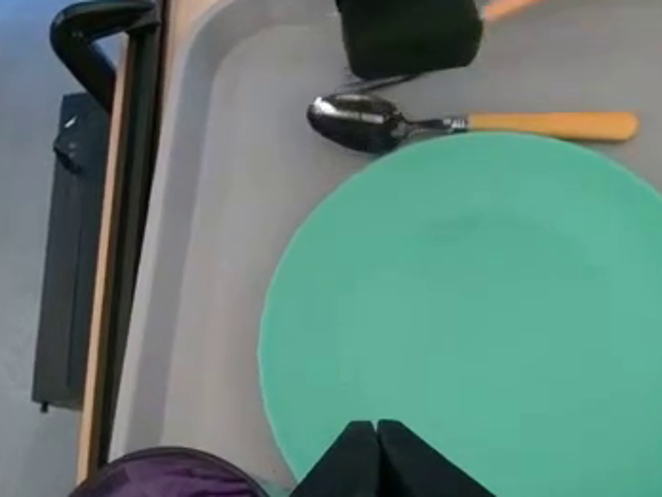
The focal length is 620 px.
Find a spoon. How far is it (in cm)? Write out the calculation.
Location: (358, 120)
Opposite edges: (311, 123), (638, 123)
Size in the image = 638 - 311 = 327 px
Physical size ≈ 19.5 cm
Distance from the camera = focal length · physical size / size in the image = 620 · 19.5 / 327 = 37.0 cm
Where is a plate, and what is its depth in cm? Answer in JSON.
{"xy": [499, 305], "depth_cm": 34.9}
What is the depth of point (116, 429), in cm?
35.7
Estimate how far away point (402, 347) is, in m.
0.353
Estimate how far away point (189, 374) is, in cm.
37.9
